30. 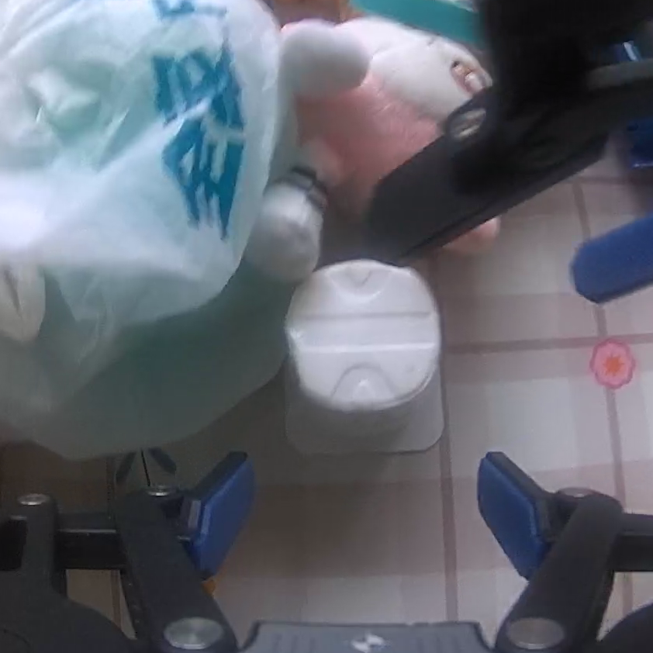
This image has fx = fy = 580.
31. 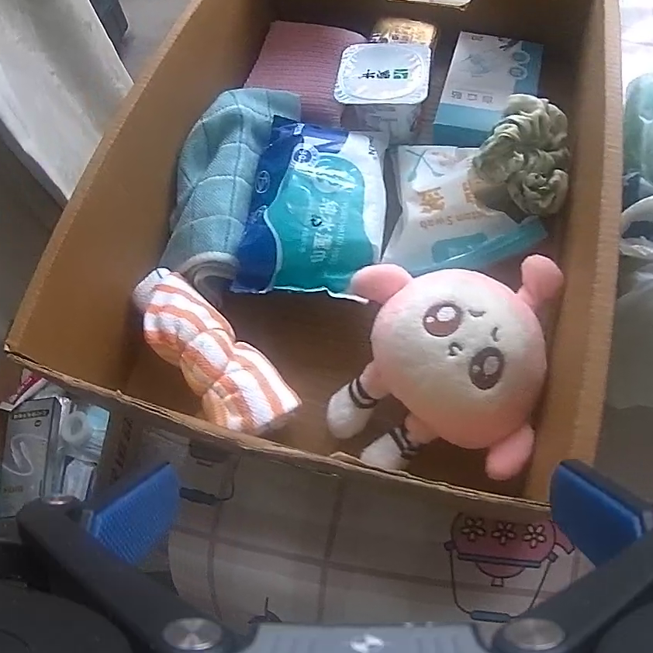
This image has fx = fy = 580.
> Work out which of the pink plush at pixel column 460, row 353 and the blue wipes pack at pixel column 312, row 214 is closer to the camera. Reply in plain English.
The pink plush at pixel column 460, row 353 and the blue wipes pack at pixel column 312, row 214 differ in depth, and the closer of them is the pink plush.
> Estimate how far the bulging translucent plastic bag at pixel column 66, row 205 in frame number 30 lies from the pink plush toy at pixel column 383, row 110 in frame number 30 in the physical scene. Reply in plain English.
The actual distance between the pink plush toy at pixel column 383, row 110 in frame number 30 and the bulging translucent plastic bag at pixel column 66, row 205 in frame number 30 is close to 10.5 centimeters.
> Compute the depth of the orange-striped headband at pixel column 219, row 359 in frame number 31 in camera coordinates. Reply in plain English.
The distance between the lens and the orange-striped headband at pixel column 219, row 359 in frame number 31 is 31.0 centimeters.
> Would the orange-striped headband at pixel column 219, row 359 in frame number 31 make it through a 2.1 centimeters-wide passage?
no
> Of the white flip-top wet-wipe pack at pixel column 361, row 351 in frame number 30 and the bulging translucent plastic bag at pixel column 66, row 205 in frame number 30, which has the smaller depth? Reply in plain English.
In the comparison between the white flip-top wet-wipe pack at pixel column 361, row 351 in frame number 30 and the bulging translucent plastic bag at pixel column 66, row 205 in frame number 30, the closer to the camera is the bulging translucent plastic bag.
